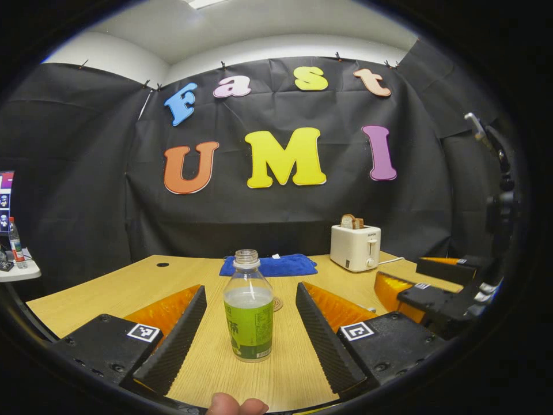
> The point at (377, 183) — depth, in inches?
about 28.1 in
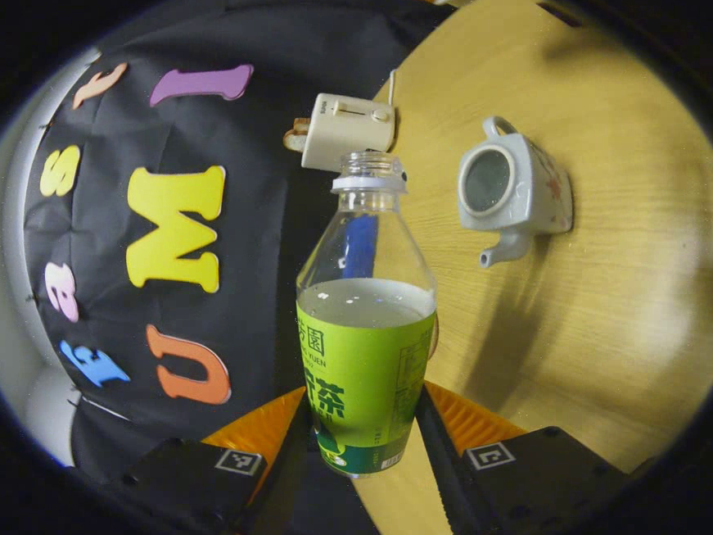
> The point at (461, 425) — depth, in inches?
about 3.3 in
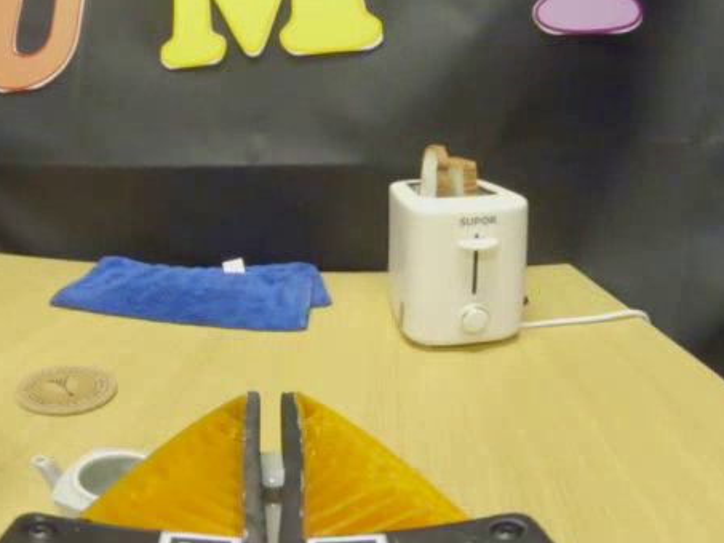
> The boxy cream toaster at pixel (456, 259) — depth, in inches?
about 19.9 in
